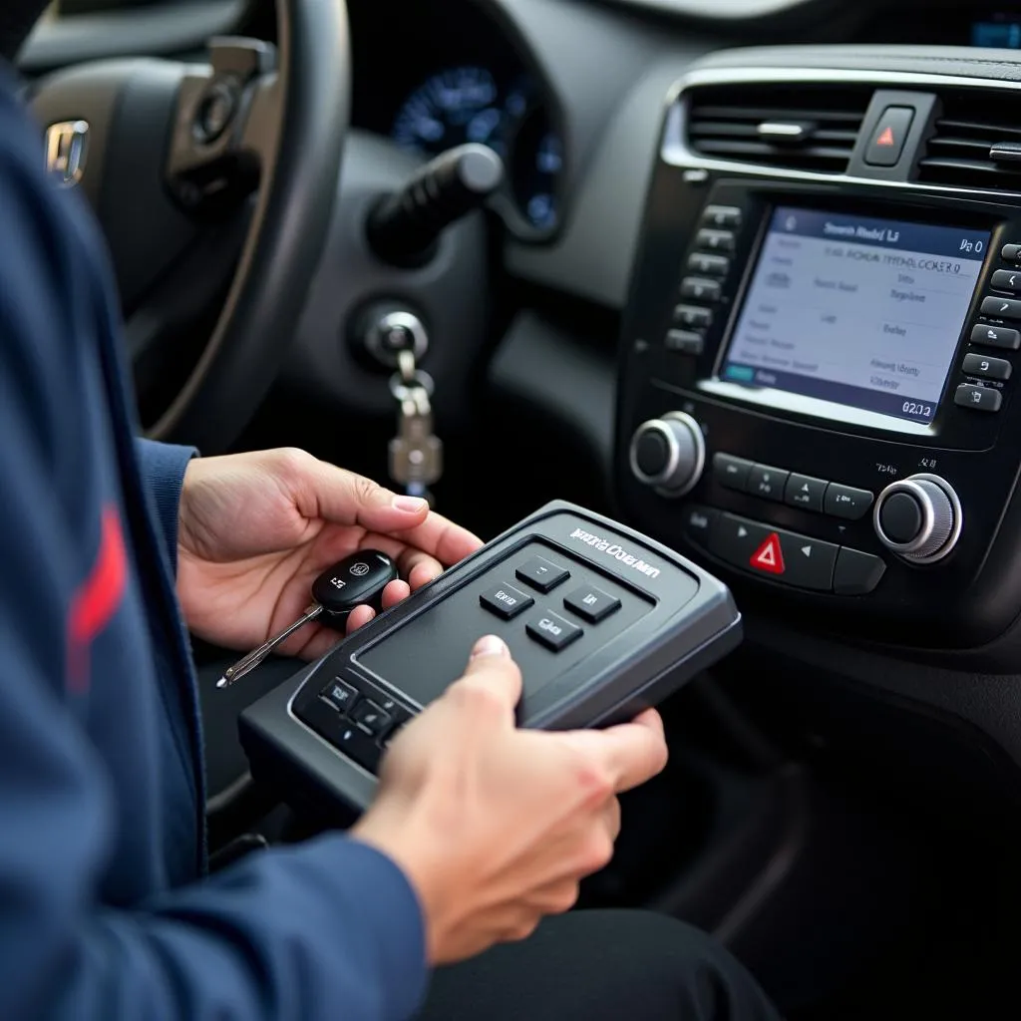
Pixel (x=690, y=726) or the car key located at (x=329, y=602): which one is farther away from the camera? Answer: pixel (x=690, y=726)
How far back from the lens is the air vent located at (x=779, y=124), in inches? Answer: roughly 38.6 inches
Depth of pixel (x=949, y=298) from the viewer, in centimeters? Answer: roughly 89.4 centimeters
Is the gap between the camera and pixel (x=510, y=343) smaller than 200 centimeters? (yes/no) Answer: yes
